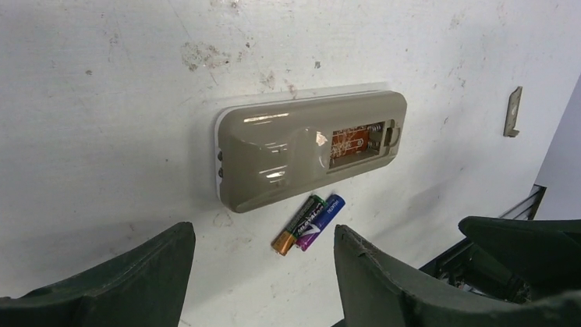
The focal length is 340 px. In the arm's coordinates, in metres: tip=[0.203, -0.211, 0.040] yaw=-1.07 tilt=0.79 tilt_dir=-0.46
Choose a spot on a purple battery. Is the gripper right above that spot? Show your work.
Purple battery: at (335, 203)
Spot straight below the gripper: (240, 213)
Offset right in the picture ≈ 0.079 m
Offset up in the picture ≈ -0.025 m (measured parallel to the ground, though from here the point appears above the landing spot)
Picture right, in the arm's axes = (cos(yaw), sin(yaw)) = (cos(-1.07), sin(-1.07)) = (0.480, -0.877)
Picture up, in the arm's axes = (-sin(yaw), cos(yaw)) = (0.877, 0.480)
Move = offset right × picture right + offset up × picture up = 0.079 × (0.480, -0.877) + (-0.025) × (0.877, 0.480) = (0.016, -0.081) m
New position = tip + move = (0.203, -0.211) + (0.016, -0.081) = (0.219, -0.292) m
Distance to move = √(0.016² + (-0.081)²) = 0.083 m
Lined up (within 0.02 m)? 0.083 ≥ 0.02, so no
